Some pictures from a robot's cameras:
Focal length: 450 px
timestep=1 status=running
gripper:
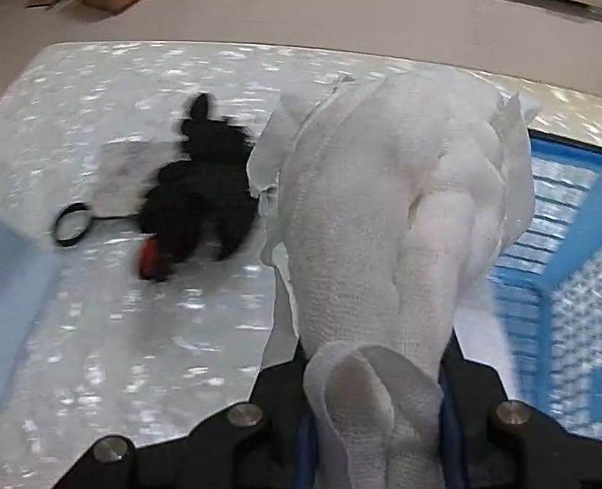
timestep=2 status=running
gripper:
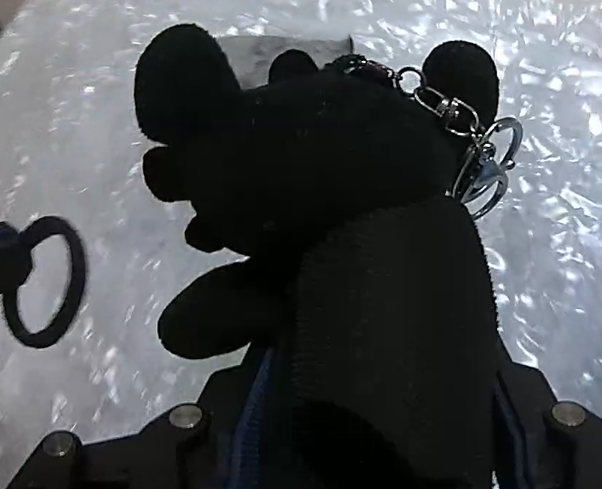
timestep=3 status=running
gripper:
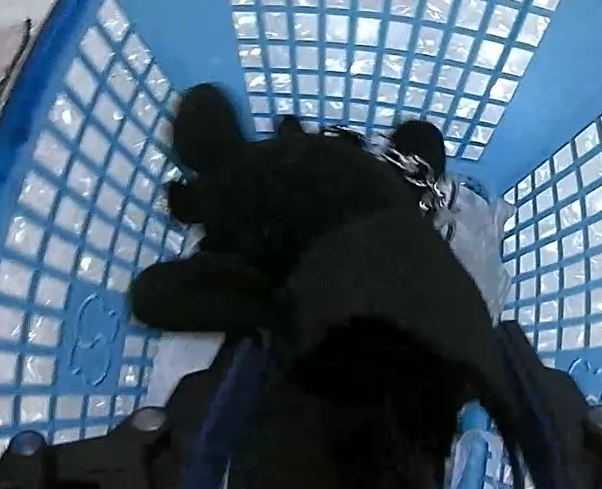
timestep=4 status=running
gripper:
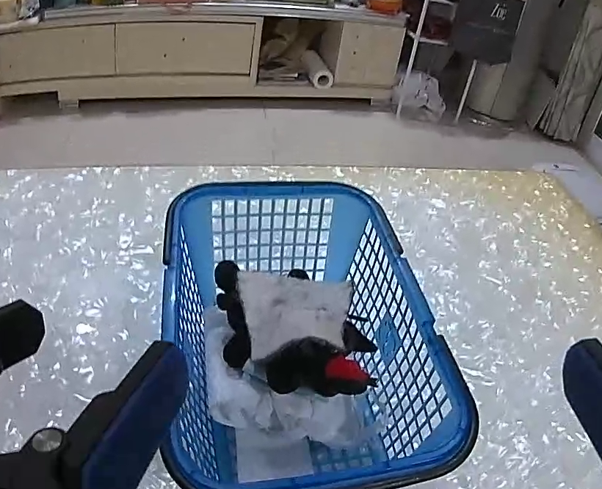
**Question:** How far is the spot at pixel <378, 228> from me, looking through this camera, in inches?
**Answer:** 14.7

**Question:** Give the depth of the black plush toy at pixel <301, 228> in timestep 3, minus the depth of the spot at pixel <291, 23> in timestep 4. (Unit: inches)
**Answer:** -65.0

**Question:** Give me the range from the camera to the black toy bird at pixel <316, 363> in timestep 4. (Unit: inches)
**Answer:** 11.3

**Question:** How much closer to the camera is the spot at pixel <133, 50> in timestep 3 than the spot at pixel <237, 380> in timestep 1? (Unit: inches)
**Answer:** 6.7

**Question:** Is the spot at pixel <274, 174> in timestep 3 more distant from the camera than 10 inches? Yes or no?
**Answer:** no

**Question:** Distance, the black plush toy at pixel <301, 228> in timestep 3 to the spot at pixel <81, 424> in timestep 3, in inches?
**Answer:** 3.7

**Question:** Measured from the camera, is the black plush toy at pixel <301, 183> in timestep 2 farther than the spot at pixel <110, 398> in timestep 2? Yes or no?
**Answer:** no

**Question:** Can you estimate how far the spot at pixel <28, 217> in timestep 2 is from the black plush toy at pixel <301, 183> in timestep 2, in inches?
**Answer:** 9.8

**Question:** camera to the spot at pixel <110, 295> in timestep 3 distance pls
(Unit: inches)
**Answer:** 5.5

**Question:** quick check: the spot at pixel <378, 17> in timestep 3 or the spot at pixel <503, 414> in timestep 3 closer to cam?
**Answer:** spot at pixel <503, 414> in timestep 3

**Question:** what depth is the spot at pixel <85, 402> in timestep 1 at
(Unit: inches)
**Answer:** 11.7

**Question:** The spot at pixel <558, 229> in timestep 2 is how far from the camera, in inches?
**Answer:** 7.6

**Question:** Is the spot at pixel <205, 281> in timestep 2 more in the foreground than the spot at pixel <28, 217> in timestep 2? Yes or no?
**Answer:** yes

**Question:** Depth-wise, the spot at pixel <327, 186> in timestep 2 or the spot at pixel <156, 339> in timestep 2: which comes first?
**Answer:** spot at pixel <327, 186> in timestep 2

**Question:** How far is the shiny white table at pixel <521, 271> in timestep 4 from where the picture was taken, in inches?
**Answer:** 21.0

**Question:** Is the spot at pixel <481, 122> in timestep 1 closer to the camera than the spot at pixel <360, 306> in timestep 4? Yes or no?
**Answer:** yes

